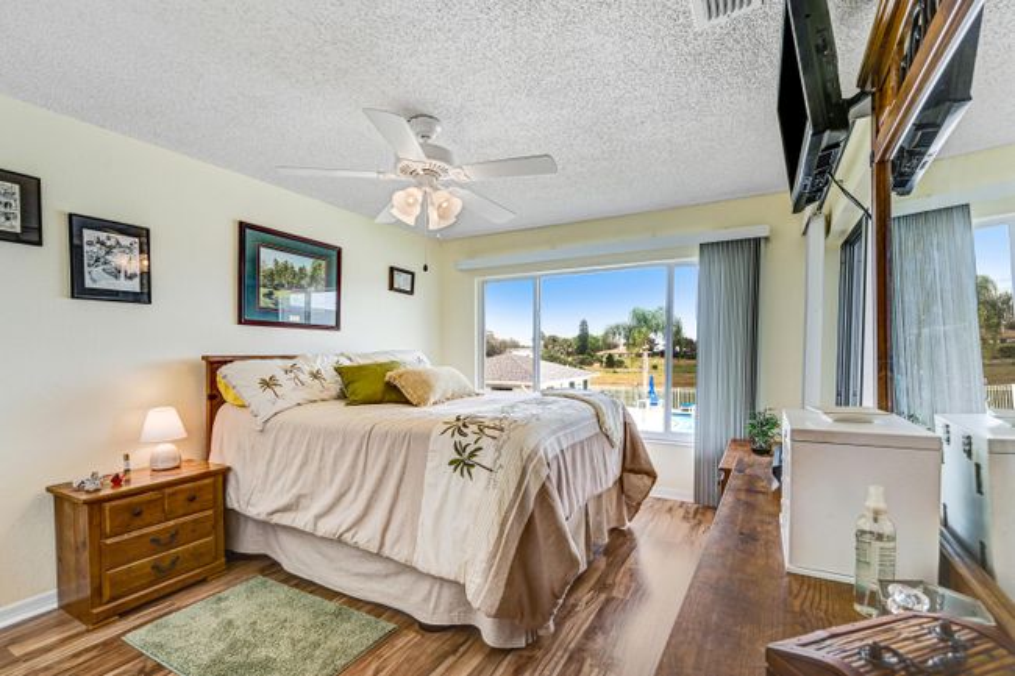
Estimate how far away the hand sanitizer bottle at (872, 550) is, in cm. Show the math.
Edge pixels: (874, 485), (874, 616)
Physical span: about 21.3 cm
Apparent span = 616 - 485 = 131 px
Focal length: about 470 px
Depth = focal length * physical span / apparent span = 470 * 21.3 / 131 = 76.4 cm
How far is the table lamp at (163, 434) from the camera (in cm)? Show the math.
Edge pixels: (163, 405), (163, 471)
Physical span: about 34.5 cm
Apparent span = 471 - 405 = 66 px
Depth = focal length * physical span / apparent span = 470 * 34.5 / 66 = 245.7 cm
